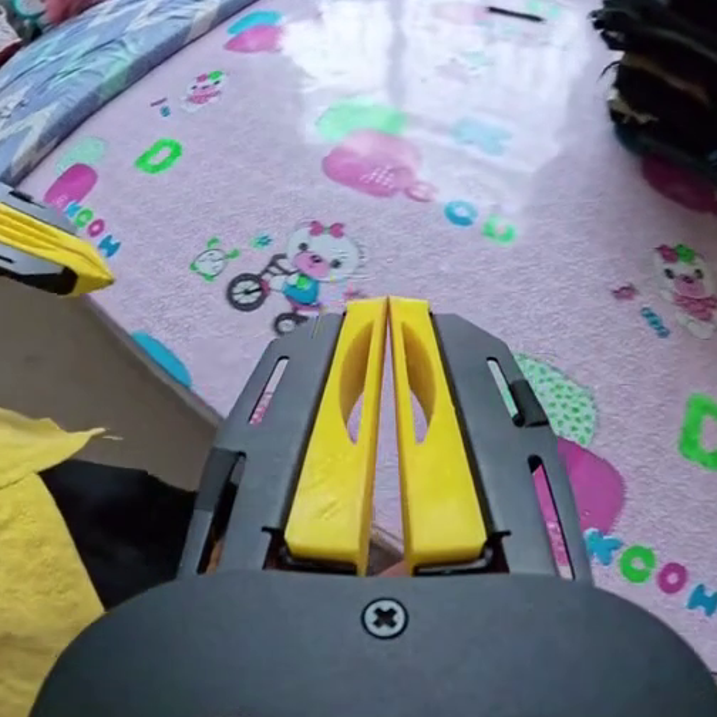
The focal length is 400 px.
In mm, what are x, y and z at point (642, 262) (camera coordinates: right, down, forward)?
(363, -114, 421)

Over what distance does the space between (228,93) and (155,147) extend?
173 mm

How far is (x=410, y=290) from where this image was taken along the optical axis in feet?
1.459

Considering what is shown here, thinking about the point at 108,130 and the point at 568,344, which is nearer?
the point at 568,344

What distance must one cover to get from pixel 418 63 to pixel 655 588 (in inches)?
33.49

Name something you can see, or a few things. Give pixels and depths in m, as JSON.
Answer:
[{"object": "blue mattress", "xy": [105, 44], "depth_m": 0.735}, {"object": "pink play mat", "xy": [488, 80], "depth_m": 0.559}]

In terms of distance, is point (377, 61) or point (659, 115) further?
point (377, 61)

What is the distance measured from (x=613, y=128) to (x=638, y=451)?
0.507 meters

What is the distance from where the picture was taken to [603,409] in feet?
1.228

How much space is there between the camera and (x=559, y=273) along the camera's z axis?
43.1 centimetres

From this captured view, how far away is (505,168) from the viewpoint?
49.1 centimetres

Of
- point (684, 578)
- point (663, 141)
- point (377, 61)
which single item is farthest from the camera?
point (377, 61)

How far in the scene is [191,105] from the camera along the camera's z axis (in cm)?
63.1

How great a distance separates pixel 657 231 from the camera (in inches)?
17.00

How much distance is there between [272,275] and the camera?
0.475 meters

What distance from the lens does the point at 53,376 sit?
4.142 ft

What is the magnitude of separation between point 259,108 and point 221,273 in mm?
341

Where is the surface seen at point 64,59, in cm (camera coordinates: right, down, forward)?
(-88.0, -83.1, 76.4)
